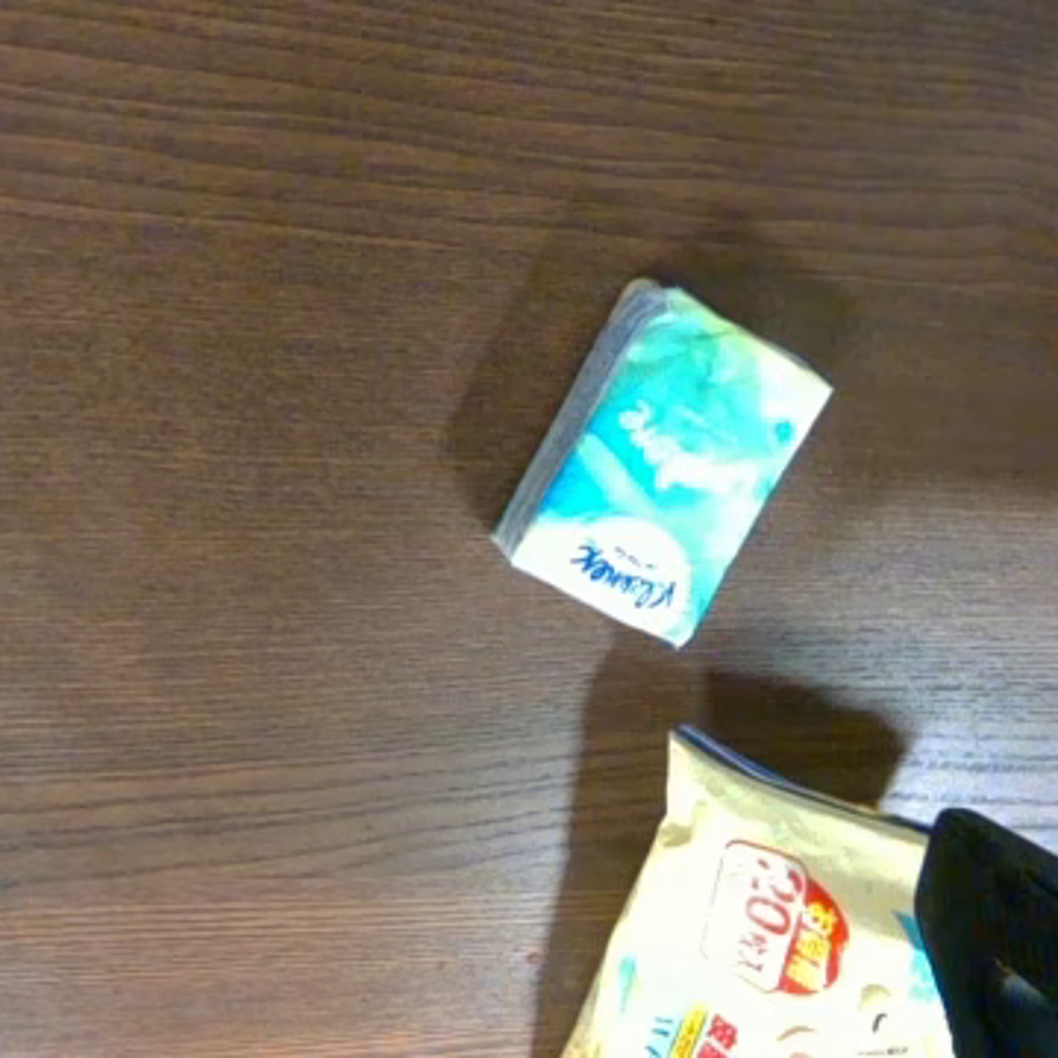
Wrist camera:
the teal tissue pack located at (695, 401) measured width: 2 inches
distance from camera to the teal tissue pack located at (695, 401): 9 inches
